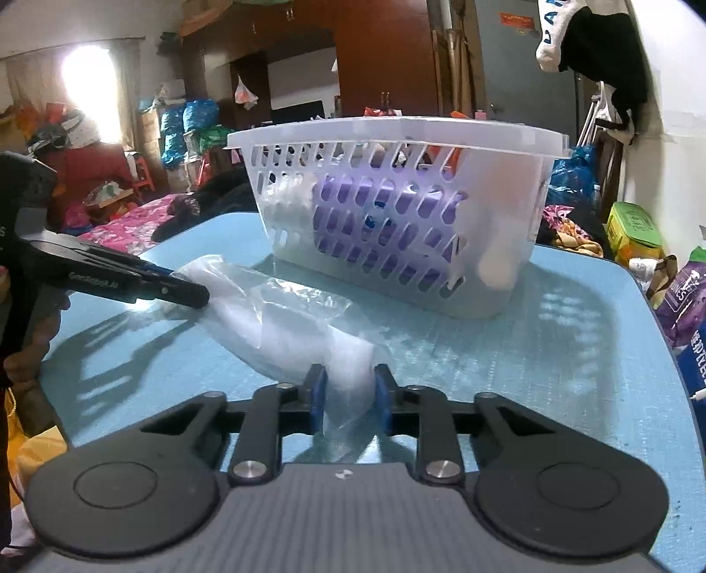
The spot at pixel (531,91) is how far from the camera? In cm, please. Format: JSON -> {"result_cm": 187.9}
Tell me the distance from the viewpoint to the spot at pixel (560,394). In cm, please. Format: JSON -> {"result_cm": 14.7}
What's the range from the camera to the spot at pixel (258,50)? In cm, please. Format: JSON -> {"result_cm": 232.1}
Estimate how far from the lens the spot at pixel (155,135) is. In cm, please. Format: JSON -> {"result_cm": 276.9}
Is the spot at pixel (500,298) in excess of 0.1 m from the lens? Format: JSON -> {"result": true}
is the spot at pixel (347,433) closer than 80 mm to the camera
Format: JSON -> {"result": false}
